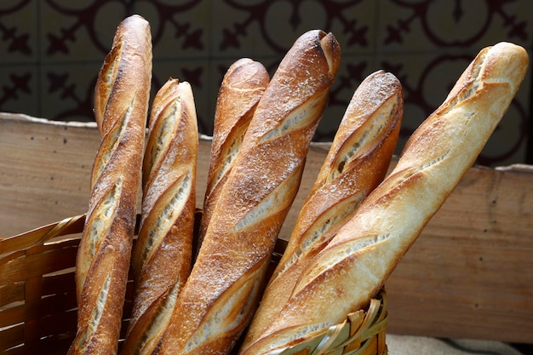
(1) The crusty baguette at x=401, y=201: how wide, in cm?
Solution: 5.4cm.
